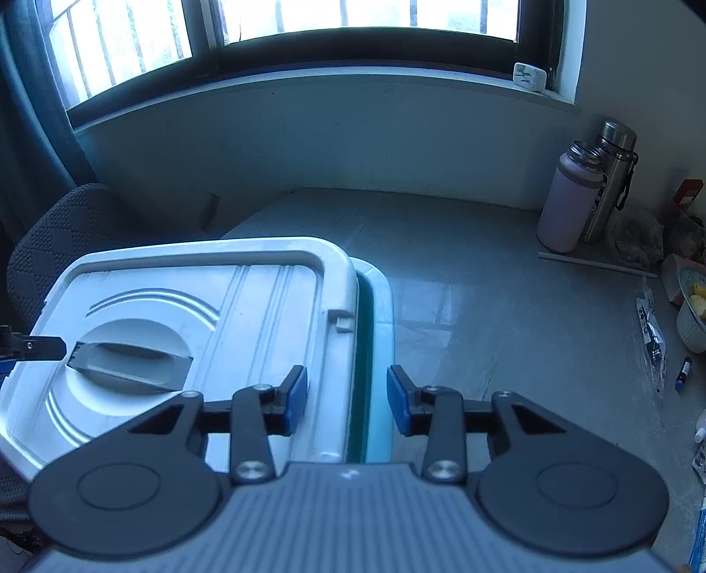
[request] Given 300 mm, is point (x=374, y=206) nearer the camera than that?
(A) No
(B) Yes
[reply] A
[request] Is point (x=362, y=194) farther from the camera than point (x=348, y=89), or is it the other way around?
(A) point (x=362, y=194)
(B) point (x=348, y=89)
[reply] A
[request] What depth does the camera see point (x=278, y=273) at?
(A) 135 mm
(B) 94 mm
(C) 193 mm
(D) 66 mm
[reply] C
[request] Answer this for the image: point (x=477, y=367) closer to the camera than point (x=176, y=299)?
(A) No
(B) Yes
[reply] A
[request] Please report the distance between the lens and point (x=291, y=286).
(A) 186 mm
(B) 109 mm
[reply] A
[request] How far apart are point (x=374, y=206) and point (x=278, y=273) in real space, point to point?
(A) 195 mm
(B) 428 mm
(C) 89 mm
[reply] B
